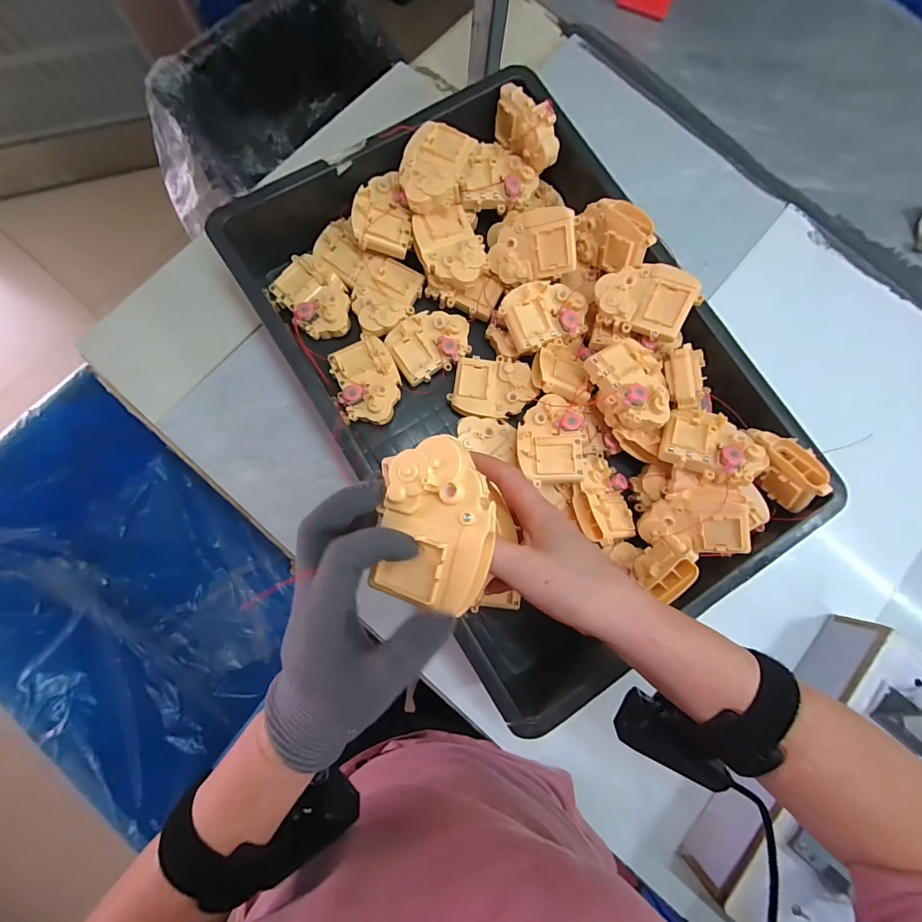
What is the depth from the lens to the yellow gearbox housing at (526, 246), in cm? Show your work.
Edges: (487, 253), (576, 253)
Real size parallel to the image plane ≈ 10.3 cm
Size in the image = 576 − 487 = 89 px
Focal length ≈ 400 px
Distance from the camera = focal length × real size ÷ size in the image = 400 × 10.3 ÷ 89 = 46.3 cm
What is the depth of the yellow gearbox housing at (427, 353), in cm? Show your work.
Edges: (394, 361), (468, 322)
Real size parallel to the image plane ≈ 10.0 cm
Size in the image = √((468 − 394)² + (361 − 322)²) = 84 px
Distance from the camera = focal length × real size ÷ size in the image = 400 × 10.0 ÷ 84 = 47.6 cm
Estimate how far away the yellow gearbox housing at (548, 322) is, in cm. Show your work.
Edges: (505, 326), (584, 297)
Real size parallel to the image plane ≈ 9.6 cm
Size in the image = √((584 − 505)² + (326 − 297)²) = 84 px
Distance from the camera = focal length × real size ÷ size in the image = 400 × 9.6 ÷ 84 = 45.7 cm
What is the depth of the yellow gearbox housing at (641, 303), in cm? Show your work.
Edges: (594, 299), (700, 299)
Real size parallel to the image plane ≈ 11.5 cm
Size in the image = 700 − 594 = 106 px
Distance from the camera = focal length × real size ÷ size in the image = 400 × 11.5 ÷ 106 = 43.4 cm
